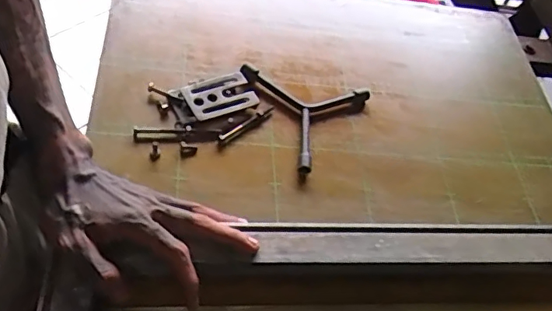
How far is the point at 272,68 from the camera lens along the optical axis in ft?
2.176

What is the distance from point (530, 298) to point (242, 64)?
405mm

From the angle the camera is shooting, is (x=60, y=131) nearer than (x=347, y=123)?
Yes

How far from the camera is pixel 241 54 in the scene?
66.7 cm

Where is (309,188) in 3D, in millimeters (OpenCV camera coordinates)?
(36, 36, 568)

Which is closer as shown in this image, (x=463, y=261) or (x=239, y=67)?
(x=463, y=261)

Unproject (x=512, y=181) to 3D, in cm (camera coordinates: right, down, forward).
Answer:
(27.9, 3.1, 62.3)

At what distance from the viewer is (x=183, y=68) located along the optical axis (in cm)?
62.4

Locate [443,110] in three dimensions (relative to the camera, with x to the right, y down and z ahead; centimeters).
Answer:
(21.5, -5.8, 67.8)

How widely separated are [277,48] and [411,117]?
0.192 metres

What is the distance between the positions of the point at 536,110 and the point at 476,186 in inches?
7.10

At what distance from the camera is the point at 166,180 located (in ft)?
1.759

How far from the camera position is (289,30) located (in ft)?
2.341

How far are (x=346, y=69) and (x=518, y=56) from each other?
0.888ft

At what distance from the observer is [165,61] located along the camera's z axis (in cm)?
62.9

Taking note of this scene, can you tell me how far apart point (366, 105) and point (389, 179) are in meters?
0.106

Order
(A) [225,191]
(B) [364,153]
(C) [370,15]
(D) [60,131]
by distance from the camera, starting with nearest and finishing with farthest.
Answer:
(D) [60,131] → (A) [225,191] → (B) [364,153] → (C) [370,15]

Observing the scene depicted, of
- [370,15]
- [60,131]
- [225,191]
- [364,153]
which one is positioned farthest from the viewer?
[370,15]

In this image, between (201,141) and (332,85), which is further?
(332,85)

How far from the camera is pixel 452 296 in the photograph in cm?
49.0

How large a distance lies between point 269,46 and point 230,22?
0.064 m

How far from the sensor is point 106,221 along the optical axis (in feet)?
1.432

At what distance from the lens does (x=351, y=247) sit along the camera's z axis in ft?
1.606
